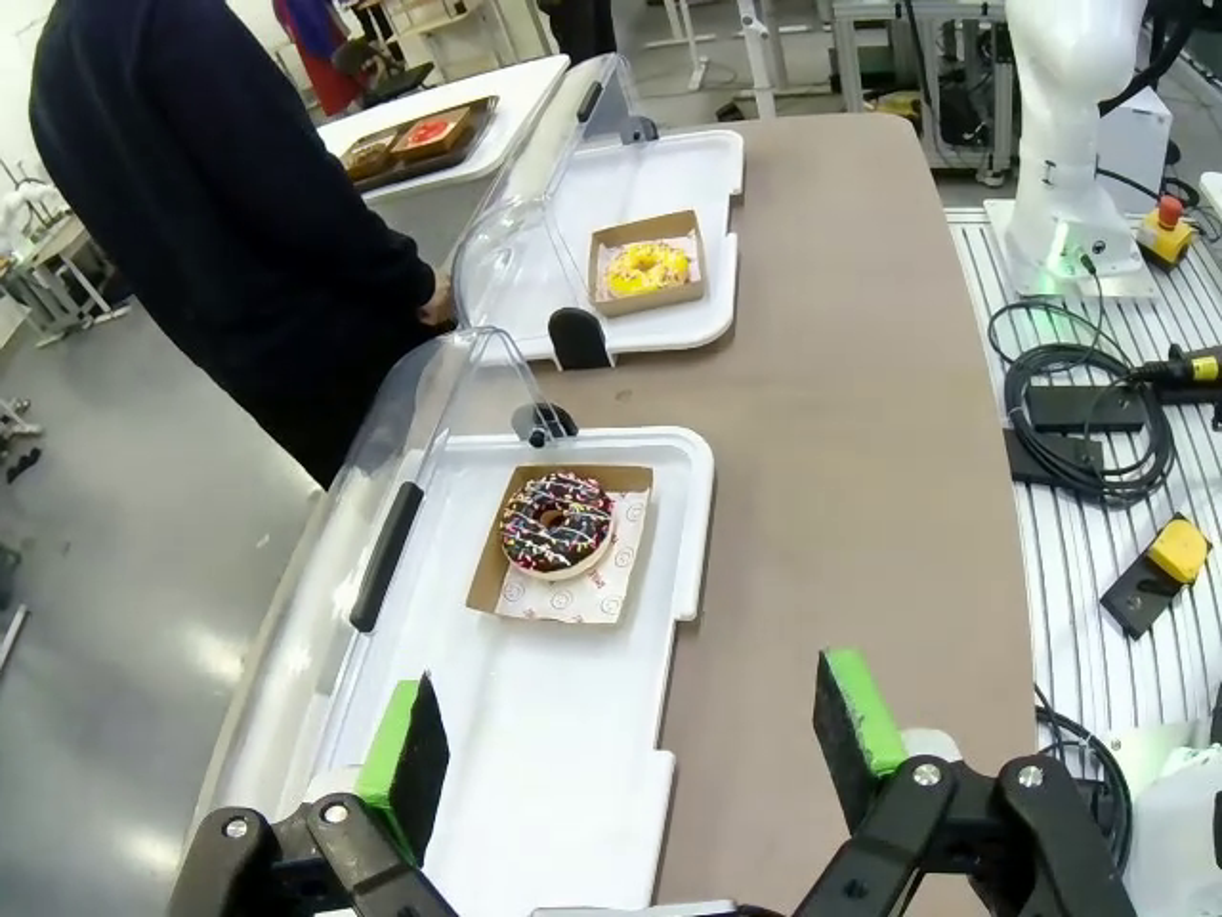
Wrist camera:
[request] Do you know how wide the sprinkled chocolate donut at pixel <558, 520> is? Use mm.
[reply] ~90 millimetres
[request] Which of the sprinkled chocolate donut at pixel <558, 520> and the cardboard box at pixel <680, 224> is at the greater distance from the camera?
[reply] The cardboard box
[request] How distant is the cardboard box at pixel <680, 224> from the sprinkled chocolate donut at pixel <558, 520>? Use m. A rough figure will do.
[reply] ~0.42 metres
